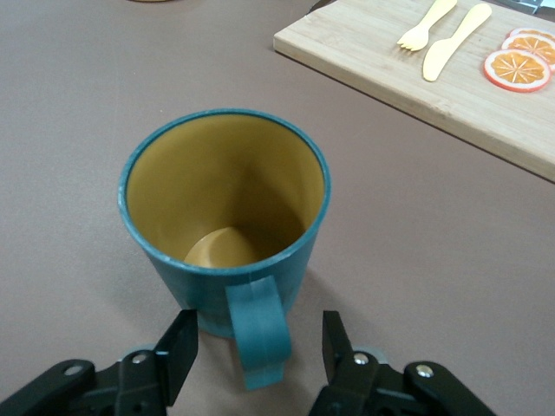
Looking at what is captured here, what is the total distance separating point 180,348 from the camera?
5.21 inches

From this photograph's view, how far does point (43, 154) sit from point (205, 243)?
166 mm

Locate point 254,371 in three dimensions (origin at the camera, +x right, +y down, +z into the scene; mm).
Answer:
(-9, 57, 120)

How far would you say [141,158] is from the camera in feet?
0.458

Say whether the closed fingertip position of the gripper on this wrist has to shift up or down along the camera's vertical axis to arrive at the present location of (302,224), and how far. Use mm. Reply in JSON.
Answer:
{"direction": "up", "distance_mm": 56}

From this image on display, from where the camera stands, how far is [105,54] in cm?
35.2

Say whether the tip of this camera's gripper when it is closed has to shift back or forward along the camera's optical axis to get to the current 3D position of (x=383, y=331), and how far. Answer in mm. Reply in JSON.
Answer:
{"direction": "forward", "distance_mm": 30}

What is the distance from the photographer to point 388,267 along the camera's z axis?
0.218 m

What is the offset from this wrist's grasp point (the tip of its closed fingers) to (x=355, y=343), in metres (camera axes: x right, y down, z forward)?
(0.053, 0.013, 0.025)

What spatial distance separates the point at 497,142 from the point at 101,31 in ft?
1.385

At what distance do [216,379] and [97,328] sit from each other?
0.075 m

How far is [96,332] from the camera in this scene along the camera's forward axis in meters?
0.190

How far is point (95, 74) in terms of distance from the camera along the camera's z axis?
331 mm

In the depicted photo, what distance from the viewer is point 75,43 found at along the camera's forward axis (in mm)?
363

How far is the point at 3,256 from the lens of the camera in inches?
8.46

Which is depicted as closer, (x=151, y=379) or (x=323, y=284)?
(x=151, y=379)

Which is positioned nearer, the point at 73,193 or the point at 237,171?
the point at 237,171

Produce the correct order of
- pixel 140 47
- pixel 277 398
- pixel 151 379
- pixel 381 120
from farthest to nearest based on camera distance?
pixel 140 47 > pixel 381 120 > pixel 277 398 > pixel 151 379

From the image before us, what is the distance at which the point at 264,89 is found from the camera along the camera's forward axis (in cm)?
32.3

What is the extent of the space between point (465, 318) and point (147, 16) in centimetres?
45.1

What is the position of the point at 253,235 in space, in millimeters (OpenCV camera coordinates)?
(-17, 15, 218)

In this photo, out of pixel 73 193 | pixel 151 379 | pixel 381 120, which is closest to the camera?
pixel 151 379

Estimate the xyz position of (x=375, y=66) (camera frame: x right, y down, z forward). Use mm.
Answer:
(92, -141, 324)

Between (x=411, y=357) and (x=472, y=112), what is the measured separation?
8.50 inches

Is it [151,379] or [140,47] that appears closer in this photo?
[151,379]

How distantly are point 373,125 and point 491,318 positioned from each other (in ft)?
0.581

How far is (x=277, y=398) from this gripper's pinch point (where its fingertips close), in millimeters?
36
